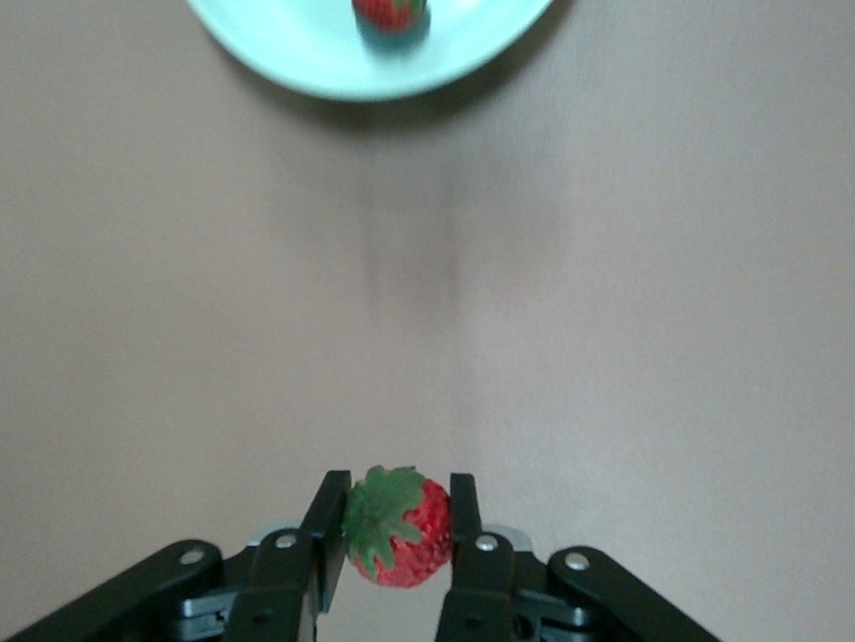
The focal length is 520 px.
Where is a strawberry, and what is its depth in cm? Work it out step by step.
Position in the image: (396, 524)
Endpoints: (396, 468), (396, 586)
Size in pixels = 586 - 468 = 118 px
Real size ≈ 3.0 cm
Depth = focal length × real size / size in pixels = 520 × 3.0 / 118 = 13.2 cm
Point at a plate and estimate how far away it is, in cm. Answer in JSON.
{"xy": [313, 47], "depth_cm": 24.0}
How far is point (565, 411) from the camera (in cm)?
25.8
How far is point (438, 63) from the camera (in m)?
0.223
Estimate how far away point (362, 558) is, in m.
0.131
